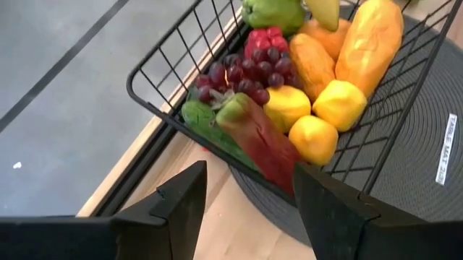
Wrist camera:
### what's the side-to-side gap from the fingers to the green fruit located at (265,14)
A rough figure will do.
right 30 mm

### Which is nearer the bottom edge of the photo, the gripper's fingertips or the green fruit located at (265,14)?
the gripper's fingertips

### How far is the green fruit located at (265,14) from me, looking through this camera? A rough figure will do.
289 mm

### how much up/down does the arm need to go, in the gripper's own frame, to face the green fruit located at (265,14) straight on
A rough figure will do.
up 94 mm

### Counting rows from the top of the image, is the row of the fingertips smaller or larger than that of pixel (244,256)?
smaller

